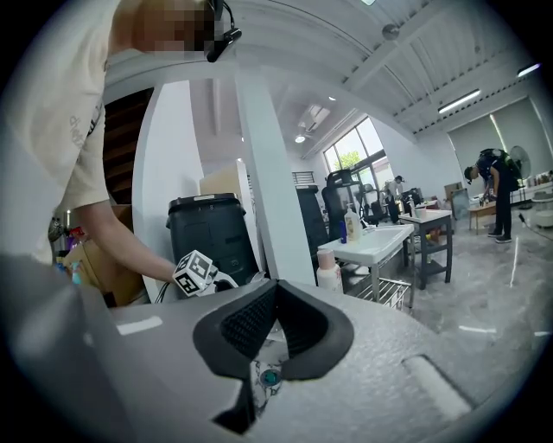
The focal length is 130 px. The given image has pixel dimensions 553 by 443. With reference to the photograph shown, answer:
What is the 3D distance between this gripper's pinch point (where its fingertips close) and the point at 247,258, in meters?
0.84

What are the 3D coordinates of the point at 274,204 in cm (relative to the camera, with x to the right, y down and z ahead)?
(-1.7, -6.6, 67.7)

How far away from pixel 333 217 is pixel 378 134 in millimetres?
4972

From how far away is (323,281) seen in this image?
0.667 ft

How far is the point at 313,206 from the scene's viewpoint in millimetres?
1145

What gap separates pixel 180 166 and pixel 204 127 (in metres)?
4.18

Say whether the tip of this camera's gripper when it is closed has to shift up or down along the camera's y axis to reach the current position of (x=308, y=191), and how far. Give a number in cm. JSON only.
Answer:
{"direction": "up", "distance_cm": 27.5}

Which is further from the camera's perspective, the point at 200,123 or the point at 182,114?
the point at 200,123

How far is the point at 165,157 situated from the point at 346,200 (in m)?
1.85

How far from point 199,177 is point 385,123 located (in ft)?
14.12

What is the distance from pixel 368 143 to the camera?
168.12 inches

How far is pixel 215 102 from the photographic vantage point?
10.656 ft

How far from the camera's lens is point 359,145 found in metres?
4.66

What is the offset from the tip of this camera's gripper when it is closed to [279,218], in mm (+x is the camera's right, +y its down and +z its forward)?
(17, -47, 571)

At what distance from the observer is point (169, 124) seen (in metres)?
1.03

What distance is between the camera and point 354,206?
1.01 meters

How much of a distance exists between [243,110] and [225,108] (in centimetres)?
456.1

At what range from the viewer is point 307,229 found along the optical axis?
3.538 ft

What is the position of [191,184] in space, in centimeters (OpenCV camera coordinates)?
(-145.3, -54.9, 195.4)

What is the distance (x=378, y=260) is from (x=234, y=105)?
18.017 ft

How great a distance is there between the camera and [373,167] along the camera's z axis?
4.46 m

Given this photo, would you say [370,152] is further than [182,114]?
Yes

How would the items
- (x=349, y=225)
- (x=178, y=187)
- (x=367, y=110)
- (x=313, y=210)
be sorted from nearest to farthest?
(x=349, y=225)
(x=313, y=210)
(x=178, y=187)
(x=367, y=110)

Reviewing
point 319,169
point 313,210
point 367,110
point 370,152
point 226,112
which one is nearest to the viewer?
point 313,210

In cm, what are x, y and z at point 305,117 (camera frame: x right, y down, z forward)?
(114.4, -410.0, 457.1)

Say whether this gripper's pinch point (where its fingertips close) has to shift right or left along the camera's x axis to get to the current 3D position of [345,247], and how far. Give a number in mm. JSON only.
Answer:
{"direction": "right", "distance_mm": 471}

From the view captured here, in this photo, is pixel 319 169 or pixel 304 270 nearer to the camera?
pixel 304 270
